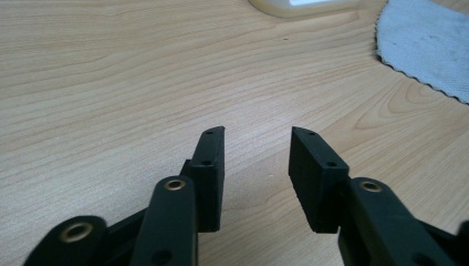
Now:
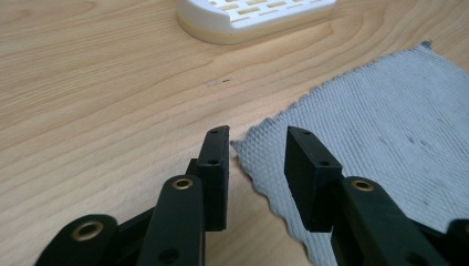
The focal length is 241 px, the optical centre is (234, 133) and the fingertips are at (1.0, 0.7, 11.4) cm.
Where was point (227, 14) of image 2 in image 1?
out of view
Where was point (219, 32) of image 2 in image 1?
[279, 6]
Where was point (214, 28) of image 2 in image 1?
[276, 2]
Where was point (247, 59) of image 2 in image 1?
[298, 28]
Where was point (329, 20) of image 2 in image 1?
[356, 10]
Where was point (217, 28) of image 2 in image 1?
[279, 2]
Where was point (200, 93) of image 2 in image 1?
[269, 44]
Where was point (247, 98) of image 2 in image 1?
[300, 50]
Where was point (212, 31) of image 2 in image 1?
[275, 5]
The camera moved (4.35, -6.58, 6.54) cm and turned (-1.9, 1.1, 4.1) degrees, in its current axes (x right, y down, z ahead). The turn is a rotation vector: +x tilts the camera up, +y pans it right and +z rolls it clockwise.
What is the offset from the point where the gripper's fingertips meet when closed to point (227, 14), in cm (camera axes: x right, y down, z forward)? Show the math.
Same point in image 1: out of view, so can't triangulate
Estimated depth ≈ 16.6 cm
Right of the camera = (x - centre x) × depth / focal length = (227 - 234) × 16.6 / 241 = -0.5 cm
Down from the camera = (y - centre y) × depth / focal length = (14 - 133) × 16.6 / 241 = -8.2 cm
From the fingertips = (right, down, depth) - fingertips = (-0.5, -8.2, 16.6) - (1.0, 0.7, 11.4) = (-1.5, -8.9, 5.2) cm
Between the fingers? no
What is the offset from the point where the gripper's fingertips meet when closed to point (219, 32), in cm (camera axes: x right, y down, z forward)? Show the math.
Same point in image 1: (279, 6)
Lens distortion: small
Without the rotation = (279, 6) rotated by (1.9, -1.1, -4.1) degrees = (265, -7)
Parallax in x = 265 - 219 = 46 px
Pixels from centre = 265 - 234 = 31 px
Depth = (focal length × move right - pixels from centre × move ahead) / parallax = (241 × 4.35 - 31 × 6.54) / 46 = (1048.35 - 202.74) / 46 = 845.61 / 46 = 18.4 cm
Right of the camera = (x - centre x) × depth / focal length = (219 - 234) × 18.4 / 241 = -1.1 cm
Down from the camera = (y - centre y) × depth / focal length = (32 - 133) × 18.4 / 241 = -7.7 cm
From the fingertips = (right, down, depth) - fingertips = (-1.1, -7.7, 18.4) - (1.0, 0.7, 11.4) = (-2.1, -8.4, 7.0) cm
Between the fingers? no
